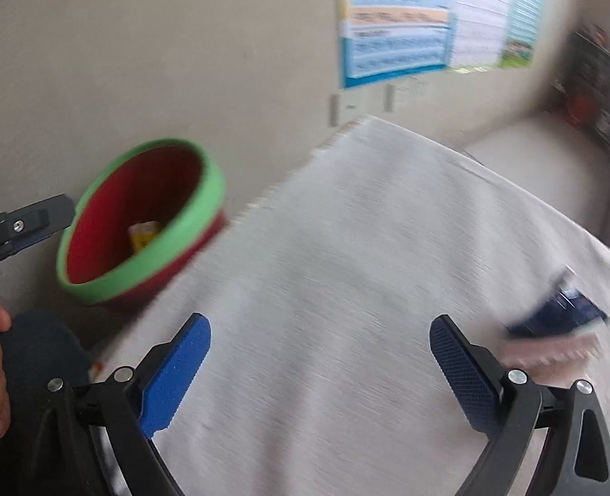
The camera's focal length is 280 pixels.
1. I'd like the distance from the camera to the surface at [517, 45]. Reply in plain English.
The estimated depth of the surface at [517, 45] from the camera is 66.2 cm.
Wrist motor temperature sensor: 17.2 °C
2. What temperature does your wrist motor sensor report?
17.2 °C
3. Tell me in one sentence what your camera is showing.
A gripper with blue pads hovers over a table covered in white cloth, with a dark blue item and a pinkish item at the right, a red bin with a green rim at the left, and printed sheets on the wall behind.
4. Work out how far the dark wrapper @ [555, 312] is from the camera's viewpoint. Reply in plain English.
The dark wrapper @ [555, 312] appears at a camera distance of 14.6 cm.
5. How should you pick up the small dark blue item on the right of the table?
Close the fingers on it gently so that it isn't crushed, without catching the cloth.
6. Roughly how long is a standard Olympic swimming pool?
50 metres
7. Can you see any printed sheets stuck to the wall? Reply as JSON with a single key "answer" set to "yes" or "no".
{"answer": "yes"}
8. Any idea how far the dark wrapper @ [555, 312] is from the surface at [517, 45]? Reply in plain English.
The surface at [517, 45] lies at a distance from the dark wrapper @ [555, 312] of about 124.8 cm.
9. In this picture, how far from the camera is the counter @ [342, 253]? Reply in plain English.
Along the camera's viewing axis, the counter @ [342, 253] is 24.0 cm out.
